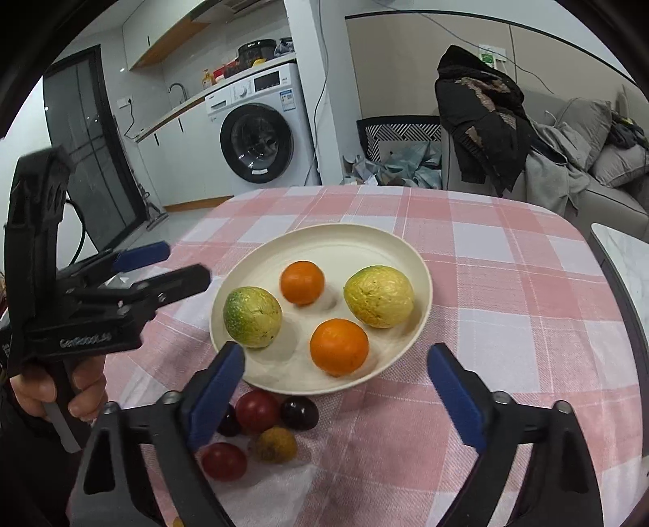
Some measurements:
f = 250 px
The estimated width of the larger orange @ (x=339, y=343) is four centimetres.
The image puts the larger orange @ (x=339, y=343) at a depth of sixteen centimetres.
Of the washing machine and the cream plate, the camera is farther from the washing machine.
